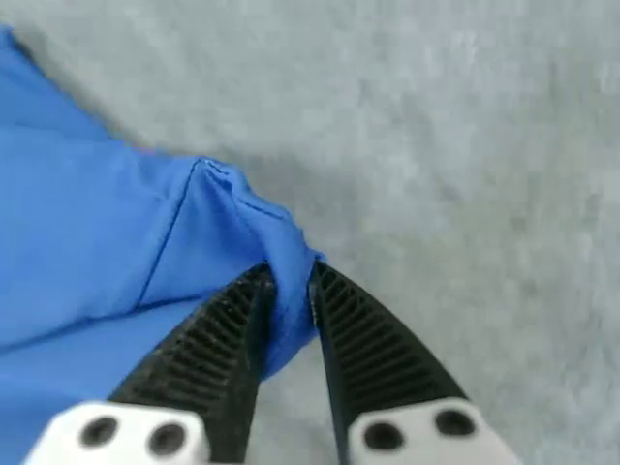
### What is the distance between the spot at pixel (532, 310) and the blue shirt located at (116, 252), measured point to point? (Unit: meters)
0.154m

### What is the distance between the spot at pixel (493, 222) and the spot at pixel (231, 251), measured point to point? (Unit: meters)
0.097m

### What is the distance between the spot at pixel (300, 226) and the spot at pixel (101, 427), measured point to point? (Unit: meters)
0.089m

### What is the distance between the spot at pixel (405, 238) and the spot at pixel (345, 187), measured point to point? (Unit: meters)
0.029m

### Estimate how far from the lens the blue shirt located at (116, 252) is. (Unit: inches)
5.3in

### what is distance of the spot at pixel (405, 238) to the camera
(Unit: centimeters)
15.8cm

